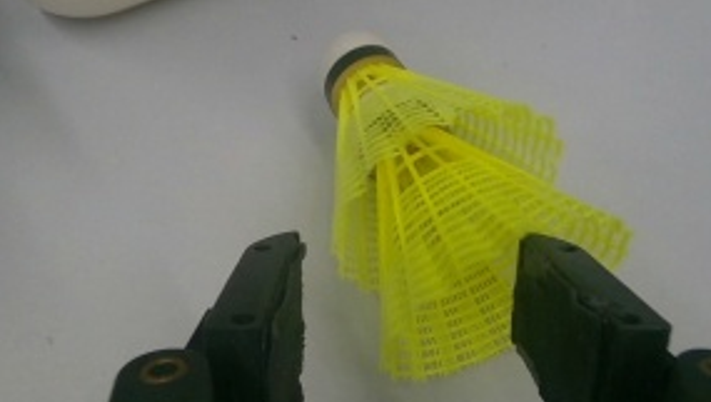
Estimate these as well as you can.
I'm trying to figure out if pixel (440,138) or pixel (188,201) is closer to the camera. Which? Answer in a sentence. It's pixel (440,138).
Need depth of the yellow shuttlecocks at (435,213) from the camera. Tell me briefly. 13.5 cm.
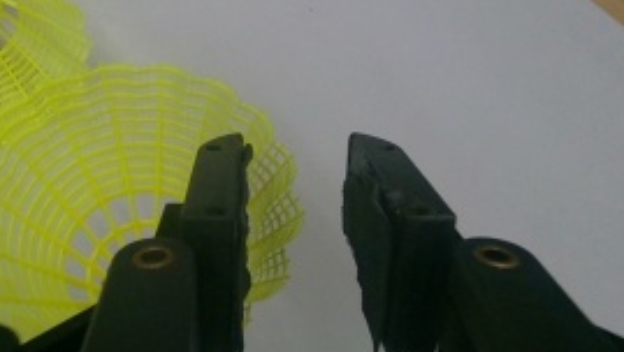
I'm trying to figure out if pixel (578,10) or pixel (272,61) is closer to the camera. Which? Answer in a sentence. It's pixel (272,61).
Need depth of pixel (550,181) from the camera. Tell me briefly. 21.7 cm.
